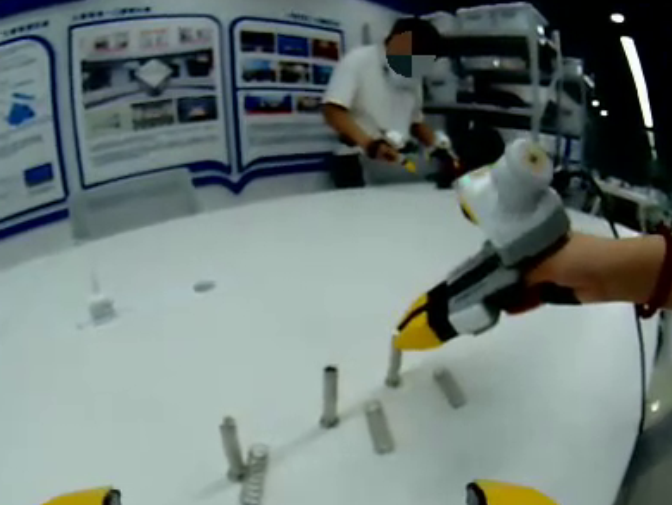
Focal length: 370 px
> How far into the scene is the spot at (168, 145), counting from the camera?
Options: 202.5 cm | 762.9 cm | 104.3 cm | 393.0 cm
202.5 cm
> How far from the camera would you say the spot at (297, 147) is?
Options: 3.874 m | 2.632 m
2.632 m
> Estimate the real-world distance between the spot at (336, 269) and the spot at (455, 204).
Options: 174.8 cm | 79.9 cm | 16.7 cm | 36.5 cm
79.9 cm
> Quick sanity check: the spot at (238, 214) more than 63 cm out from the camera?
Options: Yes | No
Yes
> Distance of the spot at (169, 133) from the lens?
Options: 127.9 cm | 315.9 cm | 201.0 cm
201.0 cm
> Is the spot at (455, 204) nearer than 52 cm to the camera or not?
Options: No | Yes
No
